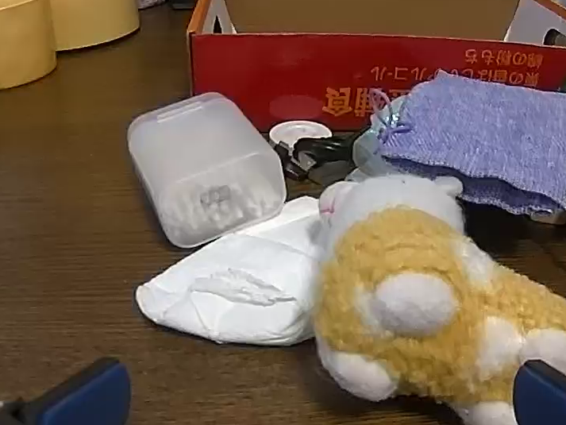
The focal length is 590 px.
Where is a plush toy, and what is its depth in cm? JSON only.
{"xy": [412, 309], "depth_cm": 17.0}
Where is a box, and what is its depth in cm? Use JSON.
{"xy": [289, 47], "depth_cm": 36.3}
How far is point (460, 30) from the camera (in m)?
0.597
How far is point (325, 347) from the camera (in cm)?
19.0
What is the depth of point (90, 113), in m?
0.427
